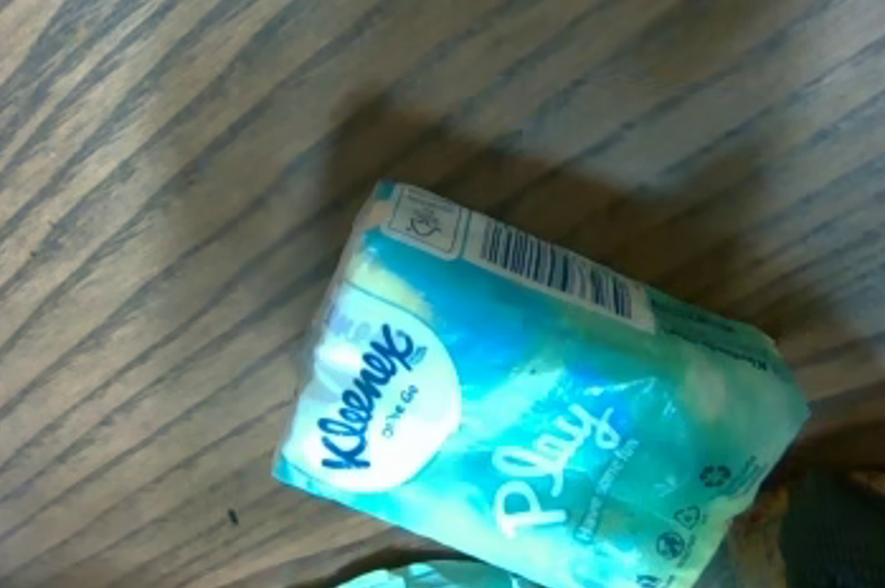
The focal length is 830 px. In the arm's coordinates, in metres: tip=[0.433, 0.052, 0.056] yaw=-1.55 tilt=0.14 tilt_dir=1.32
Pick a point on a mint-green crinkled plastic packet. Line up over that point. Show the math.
Mint-green crinkled plastic packet: at (543, 414)
Where the gripper would land: (423, 347)
Offset right in the image ≈ 0.019 m
Offset up in the image ≈ -0.009 m
Image right, in the arm's axes = (cos(yaw), sin(yaw)) = (cos(-1.55), sin(-1.55)) = (0.021, -1.000)
Image up, in the arm's axes = (-sin(yaw), cos(yaw)) = (1.000, 0.021)
Move = offset right * image right + offset up * image up = 0.019 * (0.021, -1.000) + (-0.009) * (1.000, 0.021) = (-0.009, -0.019) m
Target = tip + move = (0.433, 0.052) + (-0.009, -0.019) = (0.424, 0.033) m
Length of the move = sqrt((-0.009)^2 + (-0.019)^2) = 0.021 m
Lined up already (within 0.02 m)? 0.021 >= 0.02, so no
